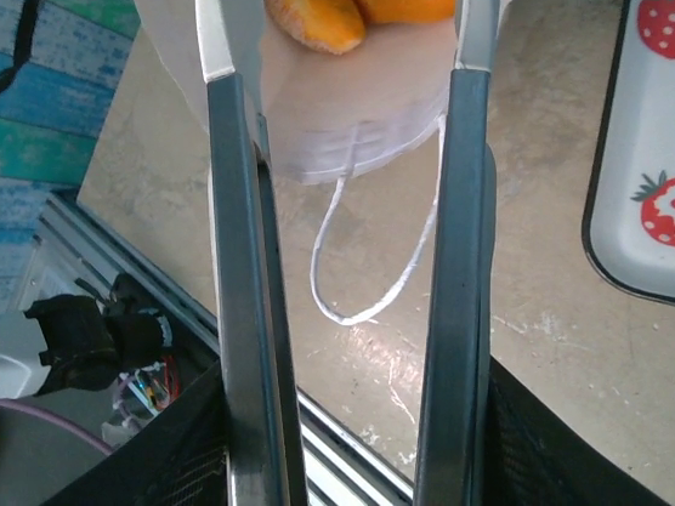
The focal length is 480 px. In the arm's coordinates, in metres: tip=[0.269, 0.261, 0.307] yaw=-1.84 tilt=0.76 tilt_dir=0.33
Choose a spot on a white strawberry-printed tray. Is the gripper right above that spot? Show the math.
White strawberry-printed tray: at (659, 221)
Where the gripper would land: (355, 374)
Gap right in the image ≈ 0.074 m
Gap up in the image ≈ 0.052 m
Image right, in the arm's axes = (cos(yaw), sin(yaw)) = (cos(-1.84), sin(-1.84)) = (-0.266, -0.964)
Image up, in the arm's axes = (-sin(yaw), cos(yaw)) = (0.964, -0.266)
Move = gap right × image right + gap up × image up = 0.074 × (-0.266, -0.964) + 0.052 × (0.964, -0.266) = (0.030, -0.085) m
Goal = tip + move = (0.269, 0.261) + (0.030, -0.085) = (0.299, 0.176) m
Length of the move = √(0.030² + (-0.085)²) = 0.090 m
Lined up (within 0.02 m)? 0.090 ≥ 0.02, so no
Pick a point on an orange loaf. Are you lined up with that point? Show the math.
Orange loaf: at (308, 3)
Where the gripper would land: (355, 374)
Gap right in the image ≈ -0.147 m
Gap up in the image ≈ 0.225 m
Image right, in the arm's axes = (cos(yaw), sin(yaw)) = (cos(-1.84), sin(-1.84)) = (-0.266, -0.964)
Image up, in the arm's axes = (-sin(yaw), cos(yaw)) = (0.964, -0.266)
Move = gap right × image right + gap up × image up = -0.147 × (-0.266, -0.964) + 0.225 × (0.964, -0.266) = (0.256, 0.082) m
Goal = tip + move = (0.269, 0.261) + (0.256, 0.082) = (0.525, 0.343) m
Length of the move = √(0.256² + 0.082²) = 0.269 m
Lined up (within 0.02 m)? 0.269 ≥ 0.02, so no
